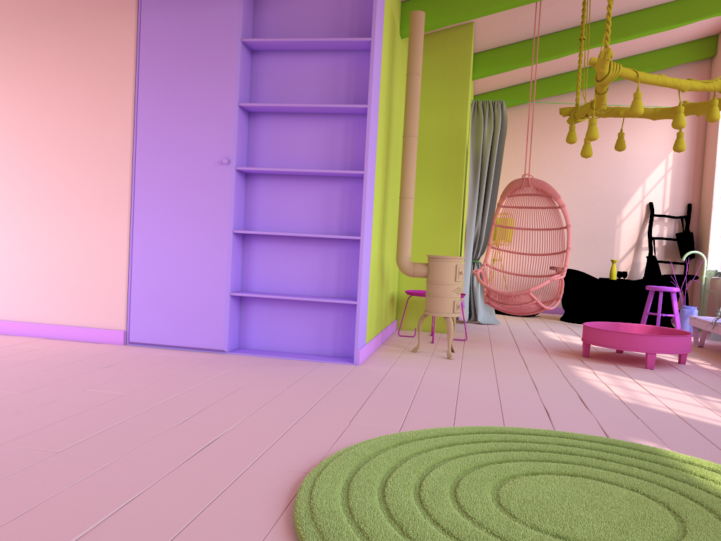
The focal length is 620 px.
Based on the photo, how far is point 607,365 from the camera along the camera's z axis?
203 inches

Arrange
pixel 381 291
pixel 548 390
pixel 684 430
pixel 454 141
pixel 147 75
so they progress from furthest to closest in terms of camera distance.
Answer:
pixel 454 141 → pixel 381 291 → pixel 147 75 → pixel 548 390 → pixel 684 430

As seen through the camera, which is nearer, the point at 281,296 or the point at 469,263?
the point at 281,296

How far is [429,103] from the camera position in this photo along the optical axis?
21.4 ft

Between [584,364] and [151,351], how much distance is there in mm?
3437

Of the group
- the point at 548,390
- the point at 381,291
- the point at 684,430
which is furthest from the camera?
the point at 381,291

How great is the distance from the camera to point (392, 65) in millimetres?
5309

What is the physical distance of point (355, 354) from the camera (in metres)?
4.54

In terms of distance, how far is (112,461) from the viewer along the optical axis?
2.38 m

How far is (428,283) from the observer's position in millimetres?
5153

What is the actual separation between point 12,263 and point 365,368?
299 centimetres

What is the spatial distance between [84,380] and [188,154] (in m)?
1.87

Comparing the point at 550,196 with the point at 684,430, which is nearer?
the point at 684,430

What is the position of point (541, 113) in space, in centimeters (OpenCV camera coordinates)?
(275, -249, 945)

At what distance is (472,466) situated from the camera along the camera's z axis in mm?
2387

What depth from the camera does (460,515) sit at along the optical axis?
1.93 m

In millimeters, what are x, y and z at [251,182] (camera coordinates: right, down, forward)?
(-849, -746, 4875)

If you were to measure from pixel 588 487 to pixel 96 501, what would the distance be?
1674 millimetres

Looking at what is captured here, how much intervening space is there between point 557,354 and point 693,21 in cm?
436

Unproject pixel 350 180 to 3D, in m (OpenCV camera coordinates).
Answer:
(-0.07, -0.73, 4.73)

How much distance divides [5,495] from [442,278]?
11.8ft

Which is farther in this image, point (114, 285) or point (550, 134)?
point (550, 134)

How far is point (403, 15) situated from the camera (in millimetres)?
5592
